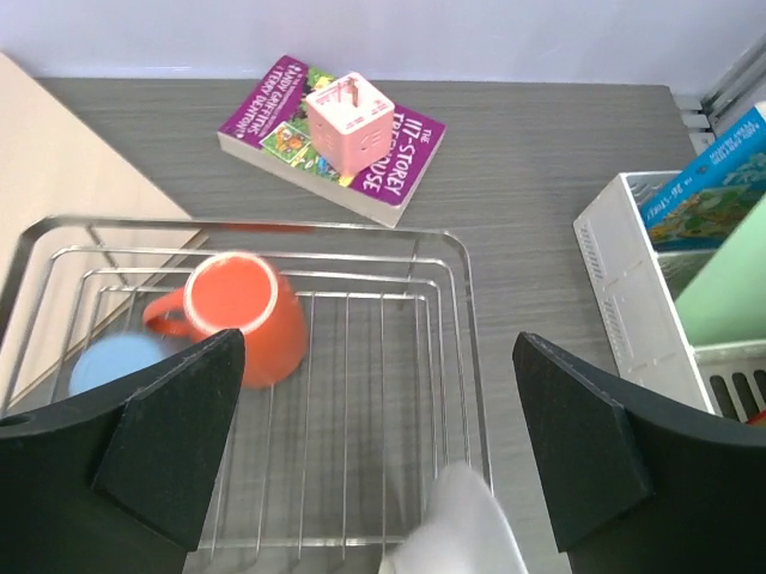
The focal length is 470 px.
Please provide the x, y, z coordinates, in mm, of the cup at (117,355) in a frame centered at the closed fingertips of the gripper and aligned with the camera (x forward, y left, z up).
113, 148, -21

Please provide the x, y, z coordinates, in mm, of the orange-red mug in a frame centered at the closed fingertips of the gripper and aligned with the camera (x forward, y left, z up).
141, 90, 14

